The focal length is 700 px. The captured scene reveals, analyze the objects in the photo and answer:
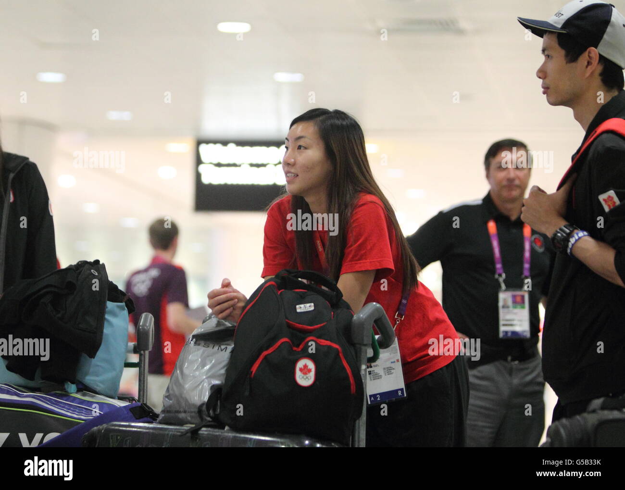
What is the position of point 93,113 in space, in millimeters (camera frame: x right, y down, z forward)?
(-2409, -1444, 7727)

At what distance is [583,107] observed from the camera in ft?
5.91

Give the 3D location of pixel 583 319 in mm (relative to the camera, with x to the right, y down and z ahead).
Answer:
(634, 173, 1644)

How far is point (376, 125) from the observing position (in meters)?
8.20

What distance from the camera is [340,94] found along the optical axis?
22.8ft

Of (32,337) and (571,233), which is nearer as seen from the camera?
(571,233)

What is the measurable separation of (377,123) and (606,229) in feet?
21.7

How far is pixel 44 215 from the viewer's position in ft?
7.79

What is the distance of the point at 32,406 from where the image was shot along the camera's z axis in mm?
1938

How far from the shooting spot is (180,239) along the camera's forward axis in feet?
51.5

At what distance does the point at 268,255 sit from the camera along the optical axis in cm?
217

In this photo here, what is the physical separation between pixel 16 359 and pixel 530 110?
6.35 metres

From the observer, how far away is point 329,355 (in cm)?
154

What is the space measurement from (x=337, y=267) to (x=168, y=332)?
322 centimetres

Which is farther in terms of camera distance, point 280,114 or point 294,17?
point 280,114

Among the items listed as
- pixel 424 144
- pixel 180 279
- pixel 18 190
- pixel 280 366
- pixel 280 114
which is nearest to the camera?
pixel 280 366

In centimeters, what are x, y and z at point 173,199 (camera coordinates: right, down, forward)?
(-263, -86, 1327)

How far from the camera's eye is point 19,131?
8.16 metres

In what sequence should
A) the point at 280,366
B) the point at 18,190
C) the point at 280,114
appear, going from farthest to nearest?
the point at 280,114 → the point at 18,190 → the point at 280,366

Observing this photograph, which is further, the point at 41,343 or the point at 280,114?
the point at 280,114

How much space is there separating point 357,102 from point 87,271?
545 cm

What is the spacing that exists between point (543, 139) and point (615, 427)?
7.66 metres

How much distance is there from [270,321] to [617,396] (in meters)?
0.79
